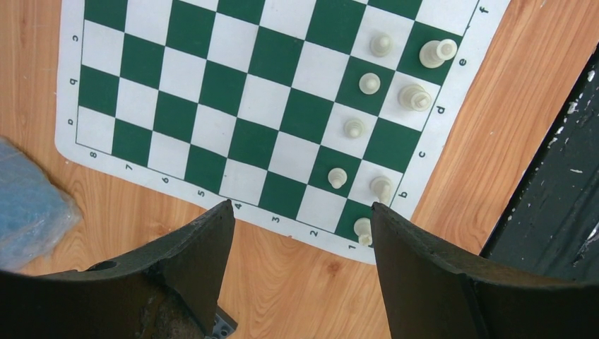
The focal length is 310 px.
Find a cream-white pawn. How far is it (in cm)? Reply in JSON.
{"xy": [437, 51], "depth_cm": 21.6}
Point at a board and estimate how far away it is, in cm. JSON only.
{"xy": [210, 95], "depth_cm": 25.8}
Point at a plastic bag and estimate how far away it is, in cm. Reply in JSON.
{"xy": [40, 213], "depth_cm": 27.6}
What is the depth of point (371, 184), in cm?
25.8
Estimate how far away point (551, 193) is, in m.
0.24
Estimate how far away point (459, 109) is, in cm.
23.7
